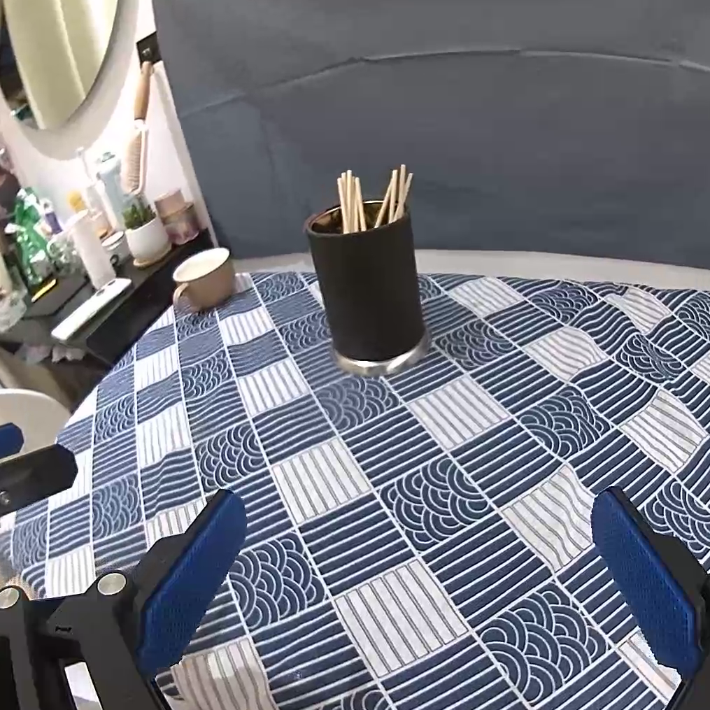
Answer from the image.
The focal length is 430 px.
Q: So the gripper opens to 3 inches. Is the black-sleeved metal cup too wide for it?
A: yep
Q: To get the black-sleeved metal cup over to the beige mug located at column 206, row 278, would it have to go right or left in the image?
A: left
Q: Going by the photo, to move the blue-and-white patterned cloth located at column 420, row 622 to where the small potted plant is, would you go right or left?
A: left
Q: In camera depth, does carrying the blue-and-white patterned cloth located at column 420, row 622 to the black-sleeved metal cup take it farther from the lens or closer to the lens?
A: farther
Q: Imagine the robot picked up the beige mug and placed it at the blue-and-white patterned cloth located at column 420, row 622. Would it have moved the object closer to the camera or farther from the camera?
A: closer
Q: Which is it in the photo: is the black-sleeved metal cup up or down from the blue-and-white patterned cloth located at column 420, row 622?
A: up
